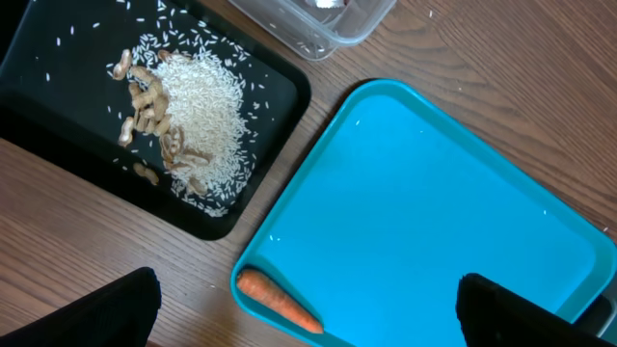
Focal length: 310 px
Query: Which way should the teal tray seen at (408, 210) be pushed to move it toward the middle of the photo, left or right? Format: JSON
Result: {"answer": "left"}
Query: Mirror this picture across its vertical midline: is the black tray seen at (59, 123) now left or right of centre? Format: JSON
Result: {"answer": "right"}
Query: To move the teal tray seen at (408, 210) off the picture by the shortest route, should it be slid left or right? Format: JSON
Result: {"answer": "right"}
